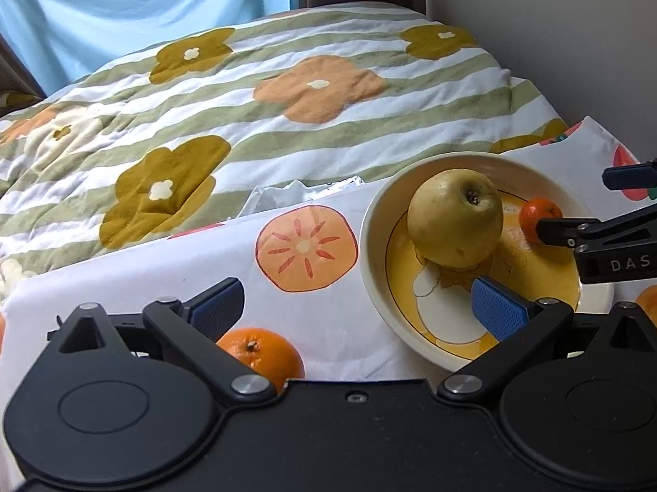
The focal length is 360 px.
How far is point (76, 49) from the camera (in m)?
1.05
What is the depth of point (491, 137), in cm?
65.0
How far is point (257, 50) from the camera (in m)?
0.92
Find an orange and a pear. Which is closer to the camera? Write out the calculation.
Orange: at (262, 354), depth ≈ 18.6 cm
Pear: at (455, 219), depth ≈ 23.2 cm
Compare the depths: 18.6 < 23.2
Answer: orange
